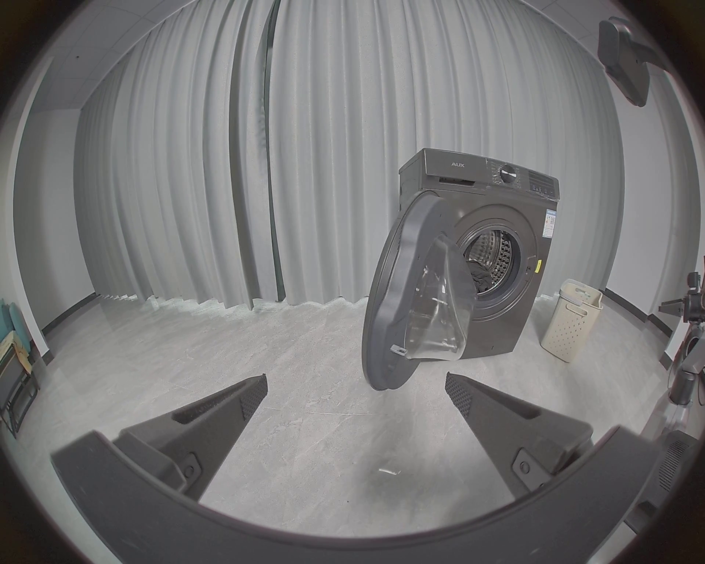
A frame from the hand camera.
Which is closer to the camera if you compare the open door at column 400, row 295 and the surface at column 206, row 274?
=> The open door at column 400, row 295
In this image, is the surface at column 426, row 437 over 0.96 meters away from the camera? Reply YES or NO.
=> NO
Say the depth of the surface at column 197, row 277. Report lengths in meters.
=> 1.089 meters
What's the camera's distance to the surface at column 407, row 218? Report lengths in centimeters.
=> 26.7 centimeters
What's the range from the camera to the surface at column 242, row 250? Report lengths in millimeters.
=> 1042 millimeters
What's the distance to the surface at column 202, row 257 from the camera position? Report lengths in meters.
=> 1.042 meters
